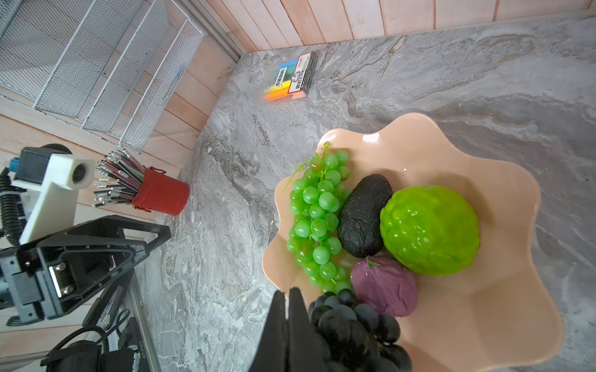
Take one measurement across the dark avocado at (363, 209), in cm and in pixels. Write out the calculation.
Physical size ≈ 8.8 cm
Edge pixels: (356, 256), (370, 175)
Size in the image = √((370 - 356)² + (256 - 175)²) = 82 px
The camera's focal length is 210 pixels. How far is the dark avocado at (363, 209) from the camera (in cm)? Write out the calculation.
Depth = focal length · physical size / size in the image = 210 · 8.8 / 82 = 22.5 cm
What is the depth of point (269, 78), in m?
0.528
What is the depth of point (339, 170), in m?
0.262
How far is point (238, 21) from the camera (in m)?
0.566
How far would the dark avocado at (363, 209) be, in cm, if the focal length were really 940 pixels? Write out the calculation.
Depth = focal length · physical size / size in the image = 940 · 8.8 / 82 = 100.9 cm
